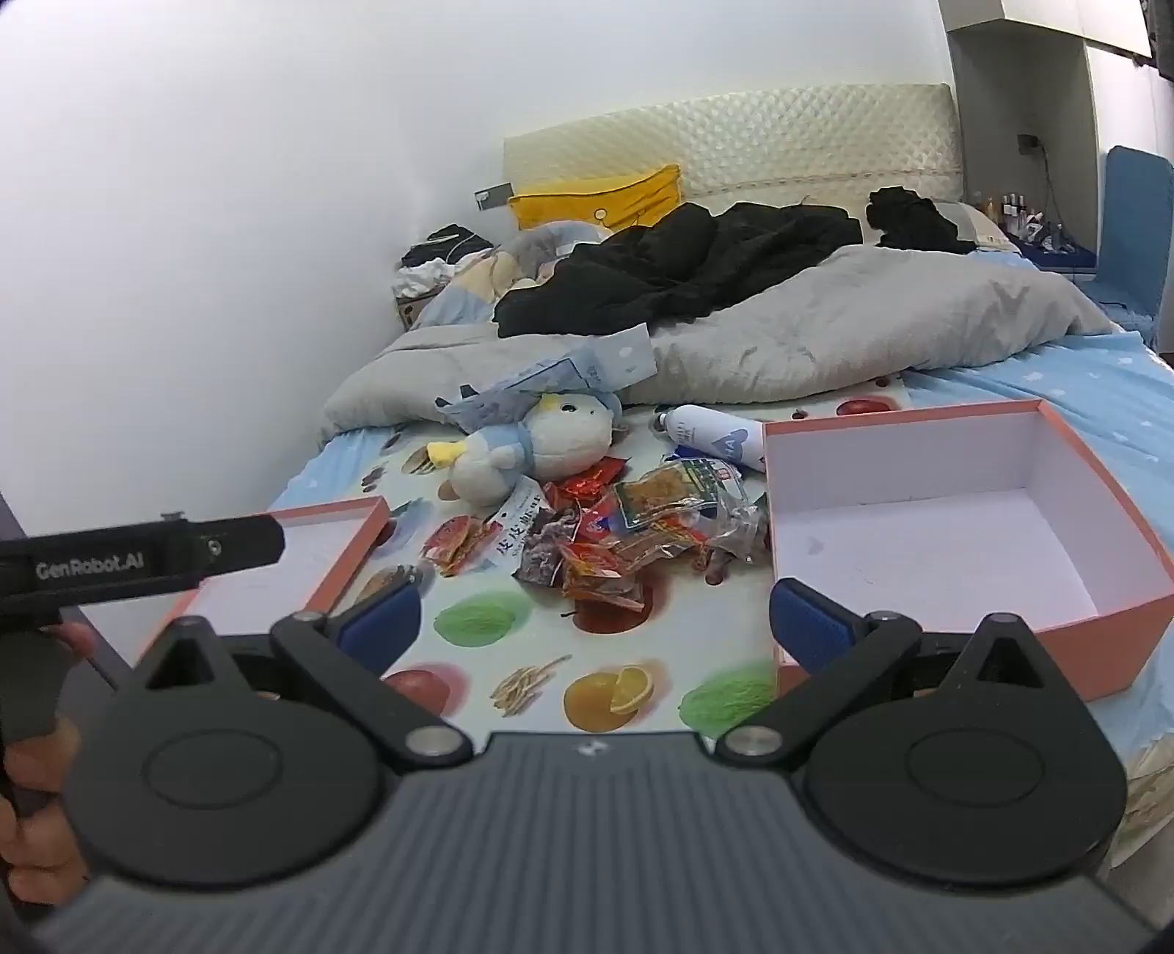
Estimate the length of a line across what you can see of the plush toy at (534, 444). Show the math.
Physical size: about 24.1 cm
Opposite edges: (449, 480), (613, 412)
Size in pixels = sqrt((613 - 449)^2 + (480 - 412)^2) = 178 px
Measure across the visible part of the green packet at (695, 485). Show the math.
Physical size: about 15.0 cm
Opposite edges: (618, 505), (739, 474)
Size in pixels = sqrt((739 - 618)^2 + (505 - 474)^2) = 125 px
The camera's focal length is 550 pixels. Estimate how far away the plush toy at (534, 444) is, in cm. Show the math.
Depth = focal length * physical size / size in pixels = 550 * 24.1 / 178 = 74.5 cm
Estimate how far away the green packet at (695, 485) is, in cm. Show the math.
Depth = focal length * physical size / size in pixels = 550 * 15.0 / 125 = 66.0 cm
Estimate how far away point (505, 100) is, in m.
1.904
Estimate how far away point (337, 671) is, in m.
0.069
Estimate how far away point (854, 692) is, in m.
0.065
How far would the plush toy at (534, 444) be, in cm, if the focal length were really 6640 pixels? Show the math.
Depth = focal length * physical size / size in pixels = 6640 * 24.1 / 178 = 899.0 cm
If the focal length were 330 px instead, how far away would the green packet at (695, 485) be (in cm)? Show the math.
Depth = focal length * physical size / size in pixels = 330 * 15.0 / 125 = 39.6 cm
